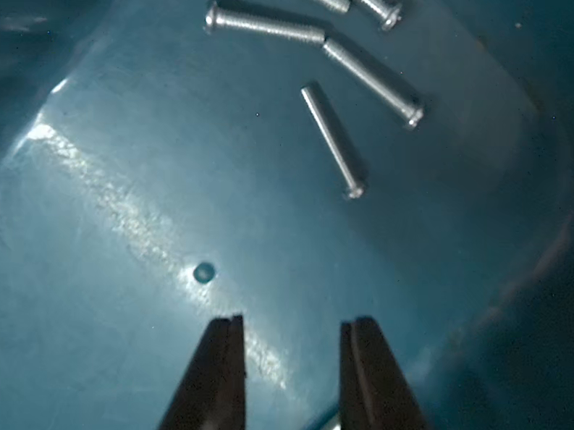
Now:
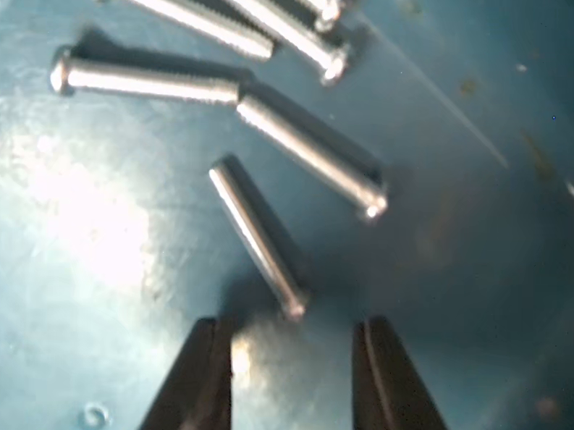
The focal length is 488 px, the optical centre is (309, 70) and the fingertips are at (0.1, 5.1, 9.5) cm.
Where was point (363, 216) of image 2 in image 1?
[405, 127]
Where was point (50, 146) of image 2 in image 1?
[196, 67]
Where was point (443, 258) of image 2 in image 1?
[460, 160]
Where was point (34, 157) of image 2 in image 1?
[184, 74]
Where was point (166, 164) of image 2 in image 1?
[273, 84]
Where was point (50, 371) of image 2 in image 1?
[180, 232]
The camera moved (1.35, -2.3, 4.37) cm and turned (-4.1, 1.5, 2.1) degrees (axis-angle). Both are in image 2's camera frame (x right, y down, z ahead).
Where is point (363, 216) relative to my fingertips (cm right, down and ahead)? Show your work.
Match in image 1: (405, 127)
Lens distortion: small
Without the rotation = (405, 127) rotated by (4.1, -1.5, -2.1) degrees = (393, 88)
Shift in y = 88 - 216 = -128 px
Pixels from centre = 88 - 70 = 18 px
Depth = (focal length * move down - pixels from centre * move ahead) / shift = (488 * (-2.3) - 18 * 4.37) / (-128) = (-1122.4 - 78.66) / (-128) = -1201.06 / (-128) = 9.4 cm
Right of the camera ~ 1.0 cm
Down from the camera ~ 2.6 cm
From the fingertips = (right, down, depth) - fingertips = (1.0, 2.6, 9.4) - (0.1, 5.1, 9.5) = (0.9, -2.5, -0.1) cm
If I closed now, would that point be between the fingertips? no
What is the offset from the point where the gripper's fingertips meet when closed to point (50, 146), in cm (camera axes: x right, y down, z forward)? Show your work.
Match in image 1: (196, 67)
Lens distortion: small
Without the rotation = (196, 67) rotated by (4.1, -1.5, -2.1) degrees = (181, 36)
Shift in x = 181 - 50 = 131 px
Pixels from centre = 181 - 309 = -128 px
Depth = (focal length * move right - pixels from centre * move ahead) / shift = (488 * 1.35 - (-128) * 4.37) / 131 = (658.8 - (-559.36)) / 131 = 1218.16 / 131 = 9.3 cm
Right of the camera = (x - centre x) * depth / focal length = (50 - 309) * 9.3 / 488 = -4.9 cm
Down from the camera = (y - centre y) * depth / focal length = (146 - 70) * 9.3 / 488 = 1.4 cm
From the fingertips = (right, down, depth) - fingertips = (-4.9, 1.4, 9.3) - (0.1, 5.1, 9.5) = (-5.0, -3.7, -0.2) cm
If I closed now, would that point be between the fingertips? no
